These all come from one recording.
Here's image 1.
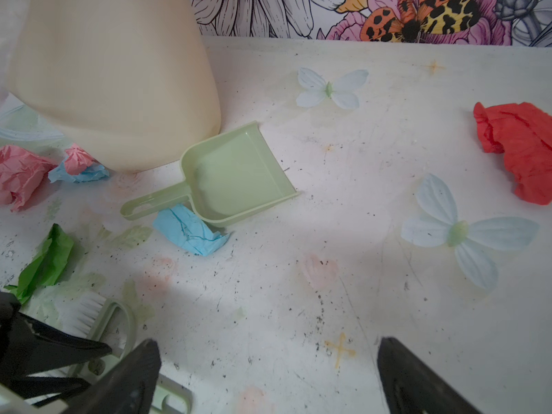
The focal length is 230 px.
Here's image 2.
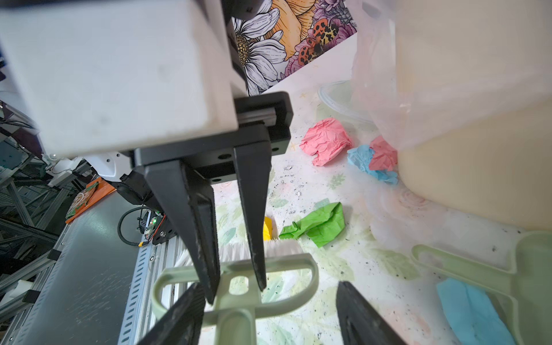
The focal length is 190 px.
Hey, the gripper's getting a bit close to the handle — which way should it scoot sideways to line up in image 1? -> left
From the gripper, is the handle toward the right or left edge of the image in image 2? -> right
